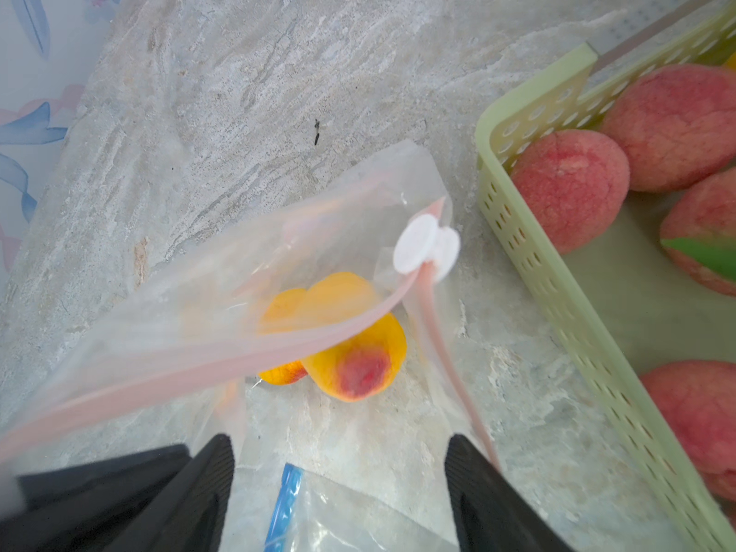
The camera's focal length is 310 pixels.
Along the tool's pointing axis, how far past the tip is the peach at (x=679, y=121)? 115 mm
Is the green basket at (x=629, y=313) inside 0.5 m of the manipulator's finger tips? yes
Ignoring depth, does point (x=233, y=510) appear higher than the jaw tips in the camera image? no
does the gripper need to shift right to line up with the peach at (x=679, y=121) yes
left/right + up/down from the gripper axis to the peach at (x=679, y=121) right by 173 mm; up by 83 mm
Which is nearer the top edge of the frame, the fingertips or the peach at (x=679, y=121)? the peach at (x=679, y=121)
